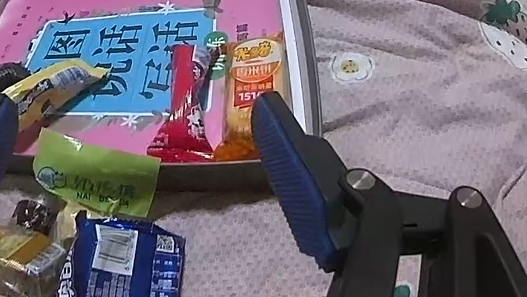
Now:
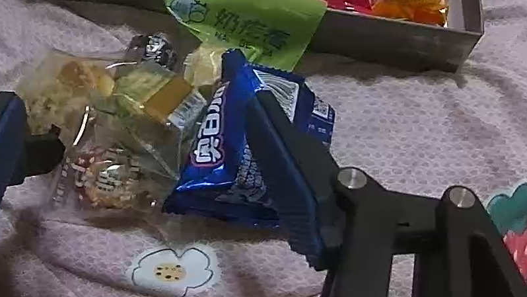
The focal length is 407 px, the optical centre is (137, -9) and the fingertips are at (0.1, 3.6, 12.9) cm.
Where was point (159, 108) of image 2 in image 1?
[19, 260]
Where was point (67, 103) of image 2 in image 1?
out of view
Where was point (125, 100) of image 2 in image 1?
out of view
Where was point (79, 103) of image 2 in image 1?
out of view
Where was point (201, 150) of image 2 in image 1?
[62, 289]
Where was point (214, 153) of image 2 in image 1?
[70, 291]
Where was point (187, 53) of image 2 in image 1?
[59, 211]
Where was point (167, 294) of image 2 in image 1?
out of view
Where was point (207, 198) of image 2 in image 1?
out of view
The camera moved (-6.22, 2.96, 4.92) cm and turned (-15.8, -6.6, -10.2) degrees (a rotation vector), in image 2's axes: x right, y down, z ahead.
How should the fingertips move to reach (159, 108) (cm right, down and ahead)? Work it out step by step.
In image 1: (19, 260)
Lens distortion: too large to triangulate
Depth ≈ 14.1 cm
Right of the camera ≈ 0.8 cm
Down from the camera ≈ 4.2 cm
From the fingertips = (right, down, depth) - fingertips = (0.8, 4.2, 14.1) - (0.1, 3.6, 12.9) = (0.7, 0.6, 1.2) cm
Between the fingers? maybe
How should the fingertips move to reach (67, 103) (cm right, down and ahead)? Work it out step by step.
In image 1: out of view, so can't triangulate
Depth ≈ 17.5 cm
Right of the camera ≈ -3.1 cm
Down from the camera ≈ 5.0 cm
From the fingertips = (right, down, depth) - fingertips = (-3.1, 5.0, 17.5) - (0.1, 3.6, 12.9) = (-3.2, 1.4, 4.6) cm
Between the fingers? no
